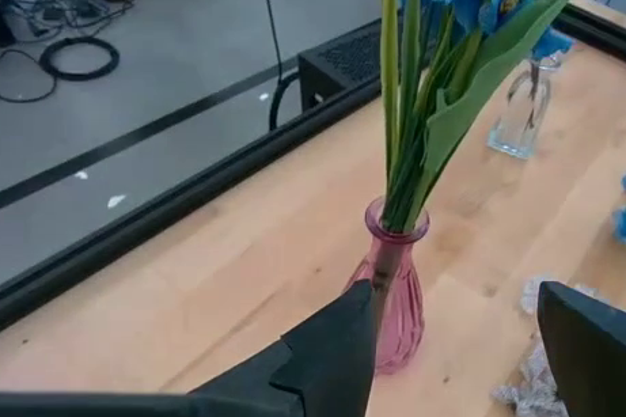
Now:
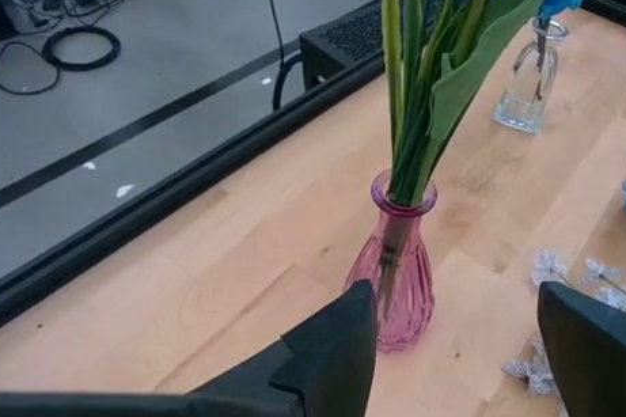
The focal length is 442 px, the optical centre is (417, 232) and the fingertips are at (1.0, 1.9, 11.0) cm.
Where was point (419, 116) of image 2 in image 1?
[413, 146]
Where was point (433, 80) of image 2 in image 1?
[428, 114]
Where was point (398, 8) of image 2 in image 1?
[396, 44]
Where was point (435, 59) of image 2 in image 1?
[431, 93]
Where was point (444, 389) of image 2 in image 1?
[433, 413]
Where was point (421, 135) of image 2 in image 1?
[415, 165]
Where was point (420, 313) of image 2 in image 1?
[409, 336]
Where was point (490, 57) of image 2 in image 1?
[484, 96]
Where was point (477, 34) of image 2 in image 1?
[471, 74]
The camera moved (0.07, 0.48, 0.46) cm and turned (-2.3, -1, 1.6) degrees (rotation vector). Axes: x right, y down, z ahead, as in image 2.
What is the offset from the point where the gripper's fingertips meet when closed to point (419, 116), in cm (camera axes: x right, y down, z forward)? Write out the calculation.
Match in image 1: (413, 146)
Lens distortion: small, but there's too little parallax to triangulate reliably
Depth by eye ≈ 19.6 cm
Right of the camera = (x - centre x) · depth / focal length = (419 - 417) · 19.6 / 442 = 0.1 cm
Down from the camera = (y - centre y) · depth / focal length = (116 - 232) · 19.6 / 442 = -5.1 cm
Offset = (right, down, depth) - fingertips = (0.1, -5.1, 19.6) - (1.0, 1.9, 11.0) = (-0.9, -7.0, 8.6) cm
Between the fingers? no
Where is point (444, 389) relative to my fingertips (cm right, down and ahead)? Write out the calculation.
Match in image 1: (433, 413)
Lens distortion: small
With the camera's turn undone = (433, 413) rotated by (2.3, 1, -1.6) degrees = (445, 392)
Shift in y = 392 - 389 = 3 px, too small to triangulate
Depth by eye ≈ 31.6 cm
Right of the camera = (x - centre x) · depth / focal length = (444 - 417) · 31.6 / 442 = 1.9 cm
Down from the camera = (y - centre y) · depth / focal length = (389 - 232) · 31.6 / 442 = 11.2 cm
Offset = (right, down, depth) - fingertips = (1.9, 11.2, 31.6) - (1.0, 1.9, 11.0) = (0.9, 9.3, 20.6) cm
Between the fingers? no
